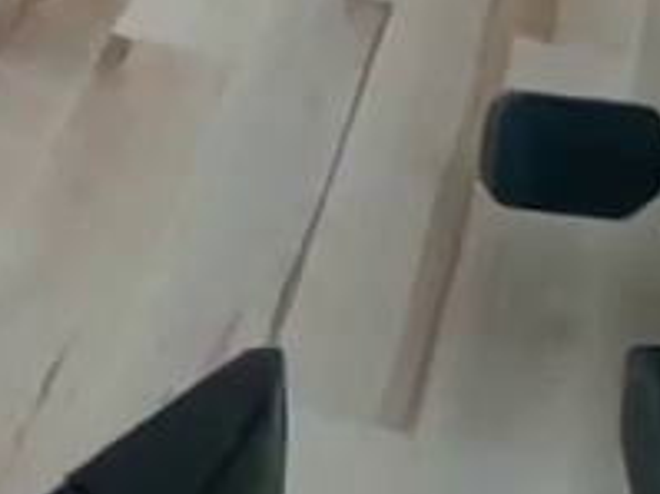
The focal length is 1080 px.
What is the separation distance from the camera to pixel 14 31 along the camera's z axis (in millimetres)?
361

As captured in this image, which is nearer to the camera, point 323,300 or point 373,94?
point 323,300

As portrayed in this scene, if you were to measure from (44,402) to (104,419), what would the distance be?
0.017 m

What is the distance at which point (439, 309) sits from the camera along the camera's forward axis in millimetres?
315

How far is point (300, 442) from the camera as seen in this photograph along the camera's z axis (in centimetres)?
29.1

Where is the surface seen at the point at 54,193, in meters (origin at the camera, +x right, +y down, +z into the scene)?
(-0.083, -0.016, 0.329)

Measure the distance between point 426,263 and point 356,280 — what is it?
0.022 m

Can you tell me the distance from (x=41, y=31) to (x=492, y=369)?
0.188m

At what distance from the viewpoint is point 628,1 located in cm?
38.6

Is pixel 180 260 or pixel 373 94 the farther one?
pixel 373 94

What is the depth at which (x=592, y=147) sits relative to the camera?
0.844 ft

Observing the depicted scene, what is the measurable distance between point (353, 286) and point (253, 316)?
31 millimetres

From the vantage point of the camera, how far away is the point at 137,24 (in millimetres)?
365

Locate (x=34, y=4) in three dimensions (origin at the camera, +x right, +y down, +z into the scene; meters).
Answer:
(-0.101, -0.083, 0.368)

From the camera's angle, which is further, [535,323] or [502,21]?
[502,21]

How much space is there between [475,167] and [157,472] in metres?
0.274

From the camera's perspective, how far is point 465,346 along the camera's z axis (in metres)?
0.309

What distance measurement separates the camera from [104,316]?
0.308m

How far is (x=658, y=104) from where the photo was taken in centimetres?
36.1

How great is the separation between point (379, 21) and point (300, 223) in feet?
0.291

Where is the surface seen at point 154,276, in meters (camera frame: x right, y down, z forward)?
(-0.051, 0.008, 0.315)
